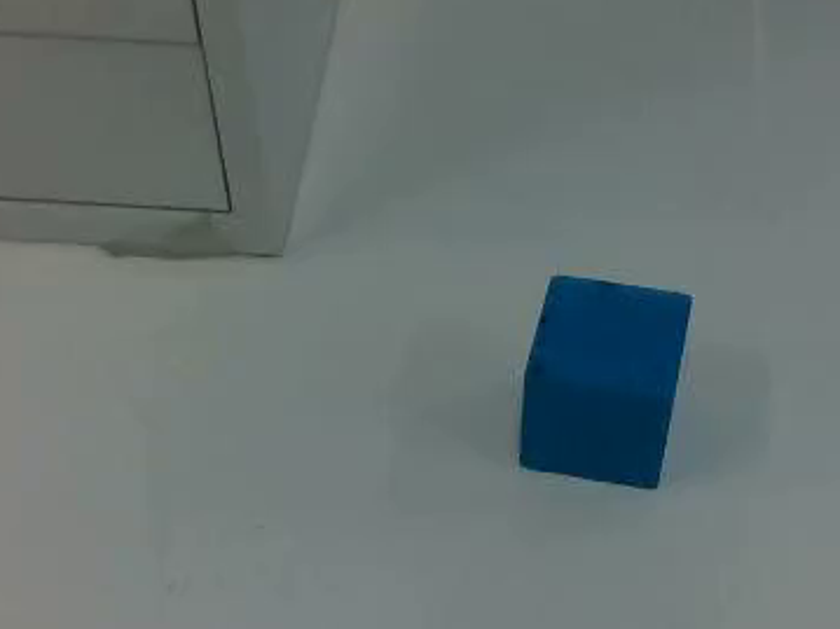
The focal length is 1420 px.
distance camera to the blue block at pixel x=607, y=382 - 46.2 centimeters.
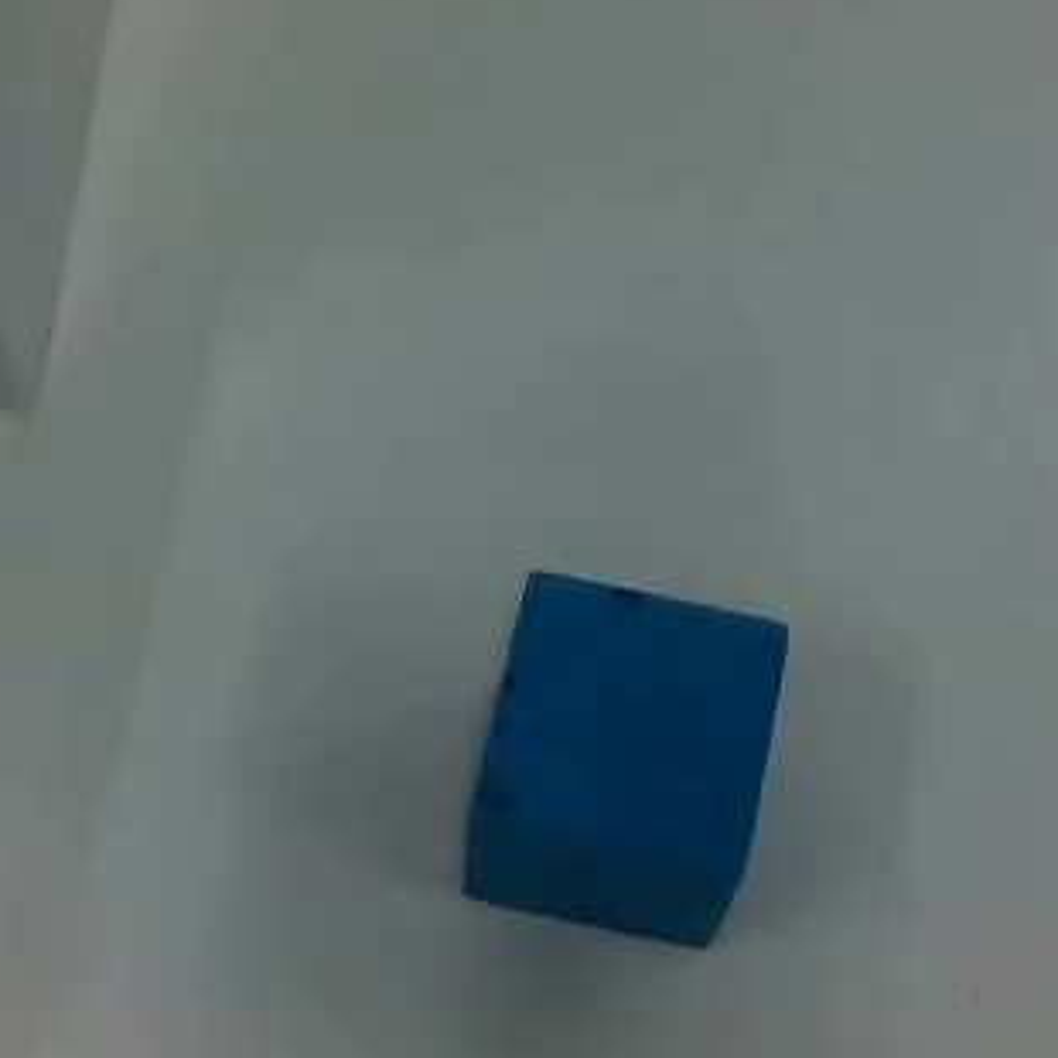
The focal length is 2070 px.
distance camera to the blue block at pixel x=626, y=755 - 37.1 centimeters.
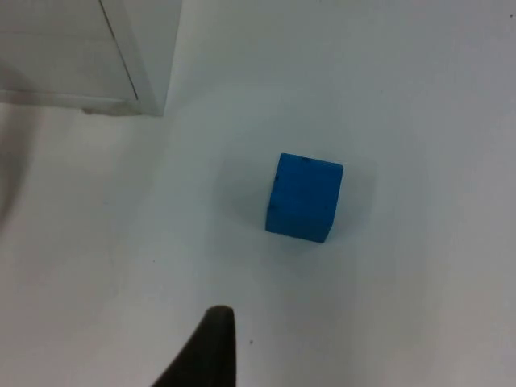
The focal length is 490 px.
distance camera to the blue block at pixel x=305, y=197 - 36.6 centimeters.
